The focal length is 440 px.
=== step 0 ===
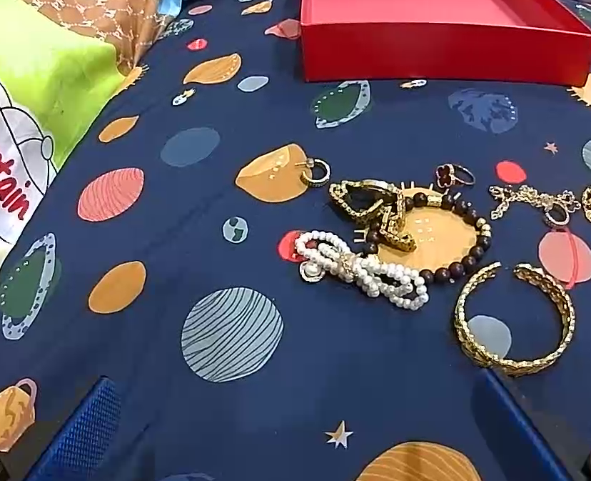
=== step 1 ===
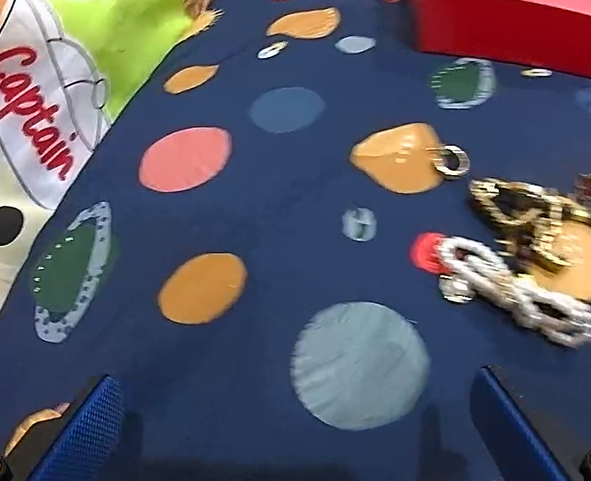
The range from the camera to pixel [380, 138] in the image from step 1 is 0.22 meters.
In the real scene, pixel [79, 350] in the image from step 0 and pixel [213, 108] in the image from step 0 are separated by 0.20 meters, point to point.
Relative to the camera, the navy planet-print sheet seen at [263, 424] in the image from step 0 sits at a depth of 0.17 meters.
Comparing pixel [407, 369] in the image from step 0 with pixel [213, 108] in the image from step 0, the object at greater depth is pixel [213, 108] in the image from step 0.
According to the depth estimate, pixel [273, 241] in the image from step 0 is 0.23 meters from the camera.
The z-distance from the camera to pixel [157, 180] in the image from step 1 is 0.21 meters.
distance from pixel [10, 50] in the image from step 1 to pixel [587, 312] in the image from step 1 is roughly 0.29 meters
